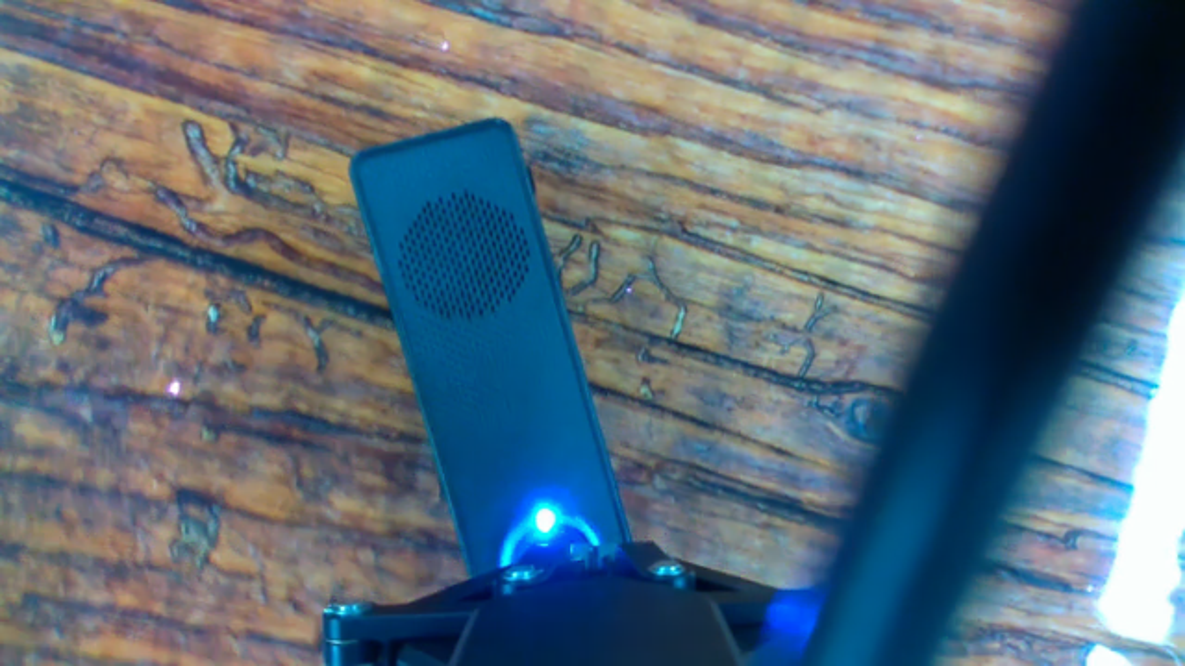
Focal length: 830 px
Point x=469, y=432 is 6 cm above the work surface.
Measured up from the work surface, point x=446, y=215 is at 6 cm.
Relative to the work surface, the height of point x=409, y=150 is 6 cm.
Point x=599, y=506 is 6 cm above the work surface.
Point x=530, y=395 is 6 cm above the work surface.
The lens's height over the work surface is 35 cm.
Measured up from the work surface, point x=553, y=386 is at 5 cm.
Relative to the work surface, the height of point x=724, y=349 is 0 cm.
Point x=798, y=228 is 0 cm above the work surface.
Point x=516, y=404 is 6 cm above the work surface.
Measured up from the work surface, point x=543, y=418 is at 6 cm.
